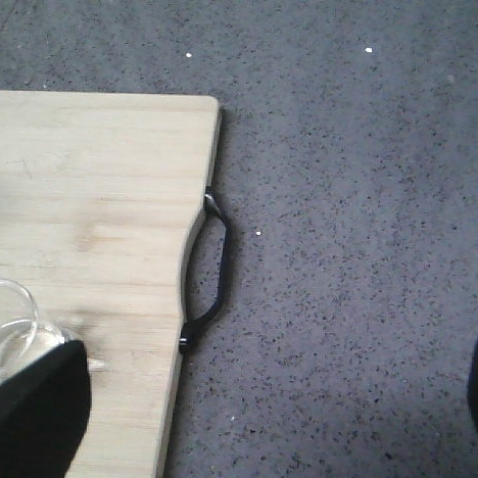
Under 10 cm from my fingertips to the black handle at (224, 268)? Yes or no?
No.

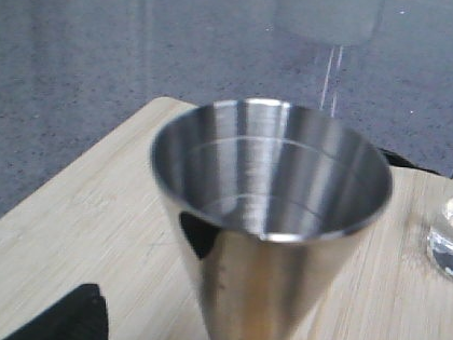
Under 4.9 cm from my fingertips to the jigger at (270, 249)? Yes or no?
Yes.

